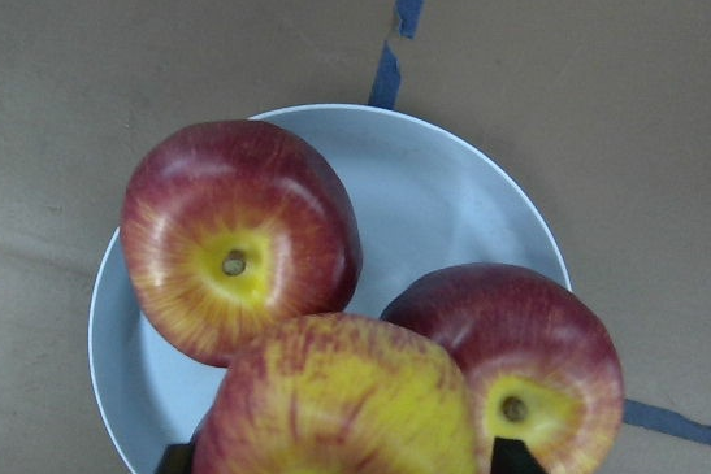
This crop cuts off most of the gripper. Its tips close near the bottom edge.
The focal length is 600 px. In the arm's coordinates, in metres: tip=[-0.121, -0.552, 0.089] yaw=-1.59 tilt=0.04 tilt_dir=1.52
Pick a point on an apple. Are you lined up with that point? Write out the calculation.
Apple: pixel (334, 443)
Where the gripper would land: (343, 469)
Offset right in the picture: about -0.002 m
Offset up in the picture: about 0.024 m
Picture right, in the arm's axes = (cos(yaw), sin(yaw)) = (cos(-1.59), sin(-1.59)) = (-0.019, -1.000)
Picture up, in the arm's axes = (-sin(yaw), cos(yaw)) = (1.000, -0.019)
Move = offset right * picture right + offset up * picture up = -0.002 * (-0.019, -1.000) + 0.024 * (1.000, -0.019) = (0.024, 0.002) m
Goal = tip + move = (-0.121, -0.552) + (0.024, 0.002) = (-0.097, -0.550) m
Distance to move = sqrt(0.024^2 + 0.002^2) = 0.024 m
Lined up (within 0.02 m)? 0.024 >= 0.02, so no
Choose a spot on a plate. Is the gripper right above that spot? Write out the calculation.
Plate: pixel (438, 183)
Where the gripper would land: (343, 469)
Offset right in the picture: about 0.041 m
Offset up in the picture: about 0.076 m
Picture right, in the arm's axes = (cos(yaw), sin(yaw)) = (cos(-1.59), sin(-1.59)) = (-0.019, -1.000)
Picture up, in the arm's axes = (-sin(yaw), cos(yaw)) = (1.000, -0.019)
Move = offset right * picture right + offset up * picture up = 0.041 * (-0.019, -1.000) + 0.076 * (1.000, -0.019) = (0.075, -0.042) m
Goal = tip + move = (-0.121, -0.552) + (0.075, -0.042) = (-0.046, -0.594) m
Distance to move = sqrt(0.075^2 + (-0.042)^2) = 0.086 m
Lined up (within 0.02 m)? 0.086 >= 0.02, so no
